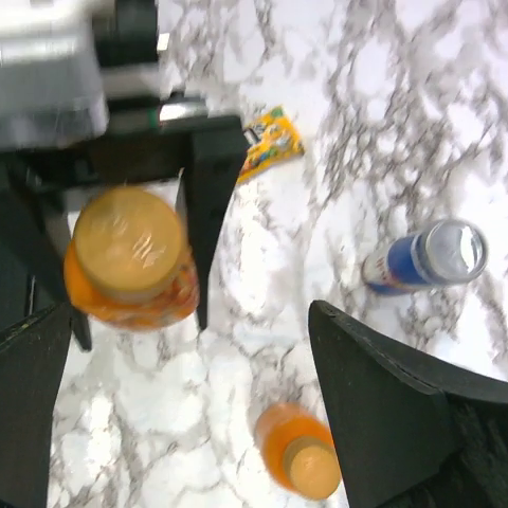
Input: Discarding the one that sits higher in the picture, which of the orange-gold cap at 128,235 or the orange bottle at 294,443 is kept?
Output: the orange bottle
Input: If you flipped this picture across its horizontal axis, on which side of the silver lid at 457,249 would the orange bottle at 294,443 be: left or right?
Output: left
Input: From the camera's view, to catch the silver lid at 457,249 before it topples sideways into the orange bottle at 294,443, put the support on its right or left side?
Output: left
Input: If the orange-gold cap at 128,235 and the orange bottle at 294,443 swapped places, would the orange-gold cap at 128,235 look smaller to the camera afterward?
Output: yes
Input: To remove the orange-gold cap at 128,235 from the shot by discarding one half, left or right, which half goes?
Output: left
